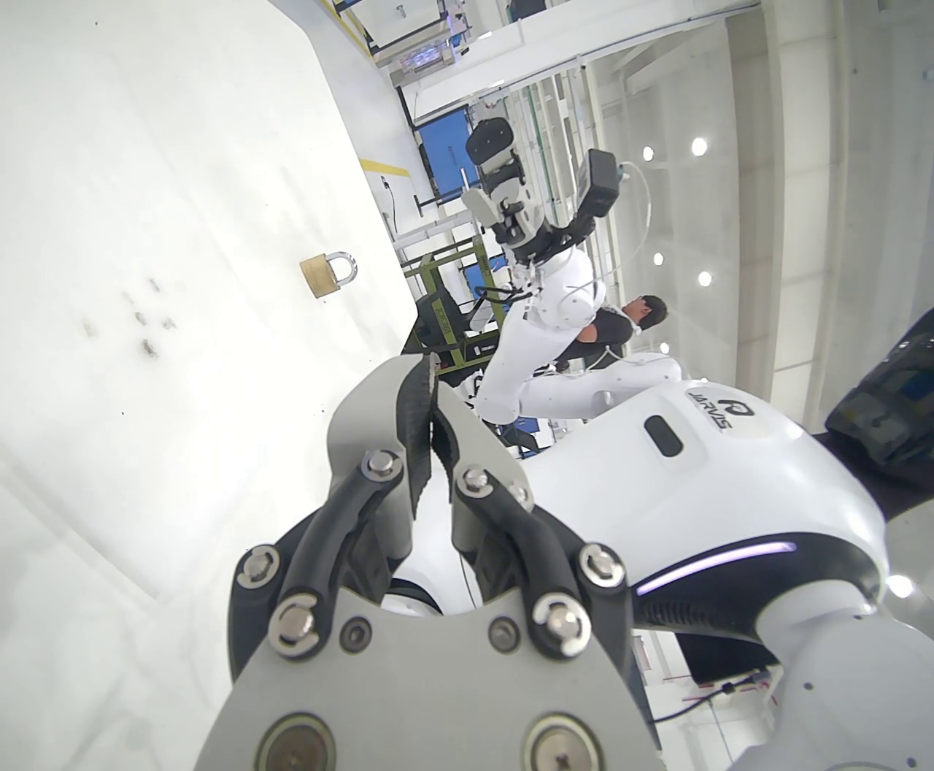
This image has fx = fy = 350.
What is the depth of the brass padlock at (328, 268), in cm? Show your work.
True size ≈ 4.3 cm
Edges: (323, 254), (337, 289)
Size in the image = √((337 - 323)² + (289 - 254)²) = 38 px
Distance from the camera = focal length · true size / size in the image = 350 · 4.3 / 38 = 39.6 cm
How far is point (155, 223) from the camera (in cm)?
23.0
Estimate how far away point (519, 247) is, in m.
0.43
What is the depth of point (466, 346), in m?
2.27
